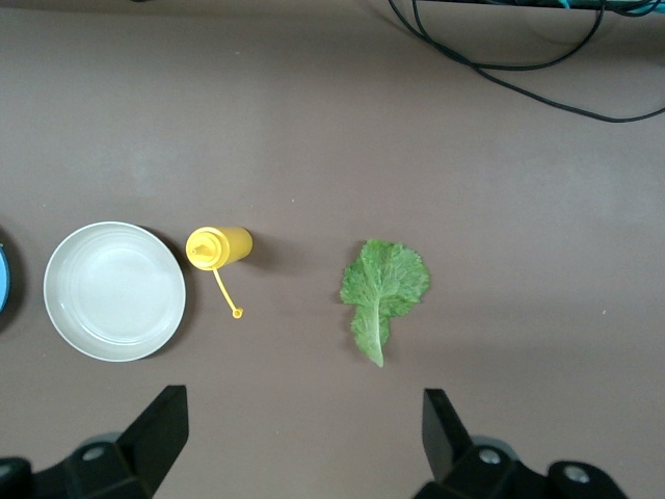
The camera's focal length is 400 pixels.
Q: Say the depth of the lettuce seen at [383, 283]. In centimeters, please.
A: Around 56.1 centimeters.
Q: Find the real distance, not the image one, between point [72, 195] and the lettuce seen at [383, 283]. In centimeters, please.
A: 46.2 centimeters
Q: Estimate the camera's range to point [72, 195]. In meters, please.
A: Roughly 0.572 meters from the viewpoint.
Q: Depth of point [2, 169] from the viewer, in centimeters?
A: Maybe 56.9 centimeters.
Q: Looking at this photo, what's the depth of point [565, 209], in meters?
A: 0.572 meters.
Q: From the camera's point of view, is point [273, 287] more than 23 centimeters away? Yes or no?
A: Yes.
